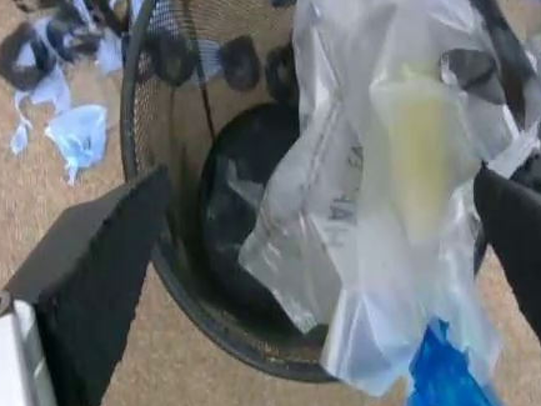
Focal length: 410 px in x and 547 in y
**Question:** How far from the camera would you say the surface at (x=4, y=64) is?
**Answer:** Depth: 45.0 centimetres.

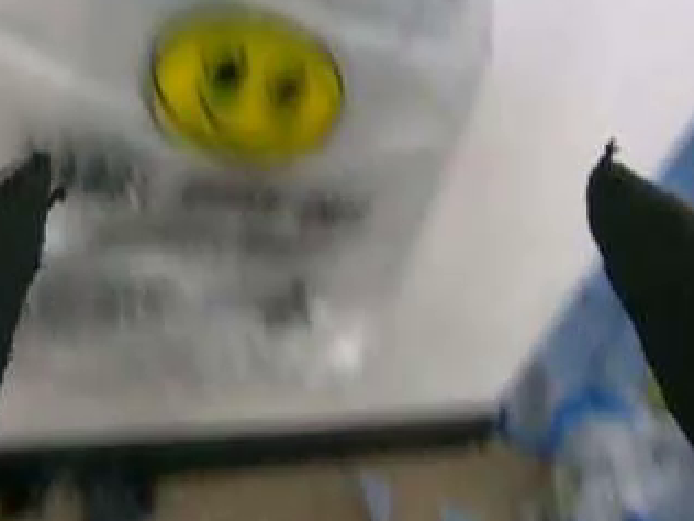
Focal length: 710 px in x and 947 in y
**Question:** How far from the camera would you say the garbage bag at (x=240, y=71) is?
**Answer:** Depth: 35.9 centimetres.

